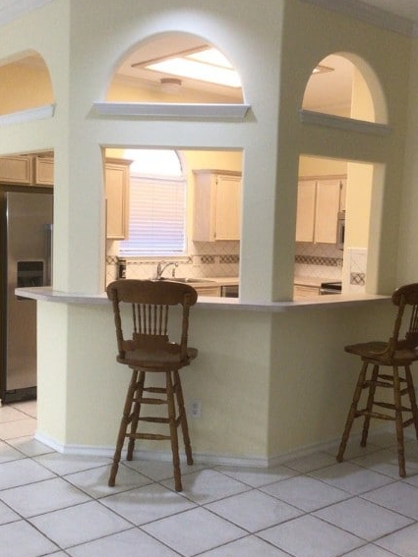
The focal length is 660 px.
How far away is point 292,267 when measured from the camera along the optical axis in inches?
154

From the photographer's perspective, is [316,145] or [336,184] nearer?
[316,145]

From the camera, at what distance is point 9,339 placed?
512 centimetres

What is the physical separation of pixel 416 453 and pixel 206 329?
1.61 meters

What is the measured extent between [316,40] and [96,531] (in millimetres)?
2912

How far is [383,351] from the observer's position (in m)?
3.93

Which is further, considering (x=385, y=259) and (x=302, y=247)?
(x=302, y=247)

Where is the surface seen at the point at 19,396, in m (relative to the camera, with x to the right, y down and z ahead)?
(-1.48, 0.92, 5.21)

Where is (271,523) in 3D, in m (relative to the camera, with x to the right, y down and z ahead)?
(0.31, 1.19, 3.19)

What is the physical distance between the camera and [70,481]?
364 cm

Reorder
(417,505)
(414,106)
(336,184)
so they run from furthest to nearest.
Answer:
(336,184), (414,106), (417,505)

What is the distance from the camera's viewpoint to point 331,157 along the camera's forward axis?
402 cm

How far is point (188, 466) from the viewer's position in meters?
3.87

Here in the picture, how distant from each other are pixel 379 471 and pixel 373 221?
1.62 meters

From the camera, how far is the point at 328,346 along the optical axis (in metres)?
4.16

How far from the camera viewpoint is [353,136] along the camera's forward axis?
4.12 meters

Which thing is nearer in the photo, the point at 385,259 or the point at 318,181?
the point at 385,259

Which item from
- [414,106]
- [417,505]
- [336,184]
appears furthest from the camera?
[336,184]

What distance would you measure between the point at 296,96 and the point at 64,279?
68.4 inches

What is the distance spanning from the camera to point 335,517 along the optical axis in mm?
3279

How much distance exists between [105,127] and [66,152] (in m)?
0.28

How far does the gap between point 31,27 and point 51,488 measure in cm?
278

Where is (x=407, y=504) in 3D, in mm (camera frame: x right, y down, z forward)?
(1048, 1193, 3453)
